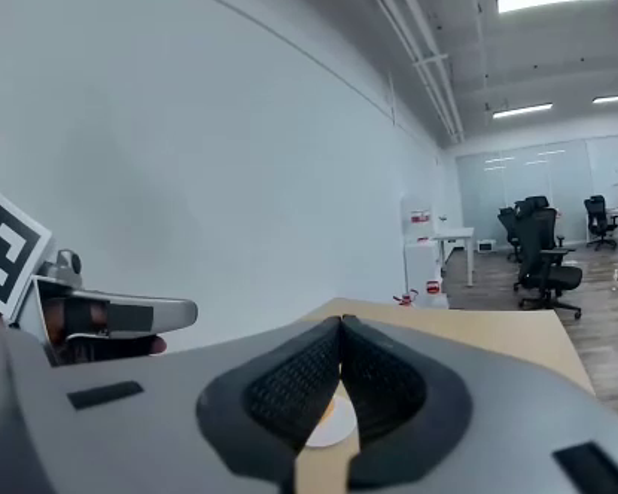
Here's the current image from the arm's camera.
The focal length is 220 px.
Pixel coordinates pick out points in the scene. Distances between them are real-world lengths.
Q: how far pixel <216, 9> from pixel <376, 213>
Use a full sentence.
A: In the real scene, pixel <216, 9> and pixel <376, 213> are separated by 1.46 metres, point to point.
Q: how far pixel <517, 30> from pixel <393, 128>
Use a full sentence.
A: In the real scene, pixel <517, 30> and pixel <393, 128> are separated by 2.55 metres, point to point.
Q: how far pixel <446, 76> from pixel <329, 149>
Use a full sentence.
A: In the real scene, pixel <446, 76> and pixel <329, 149> are separated by 2.00 metres, point to point.
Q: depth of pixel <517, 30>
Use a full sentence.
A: Pixel <517, 30> is at a depth of 1.27 metres.
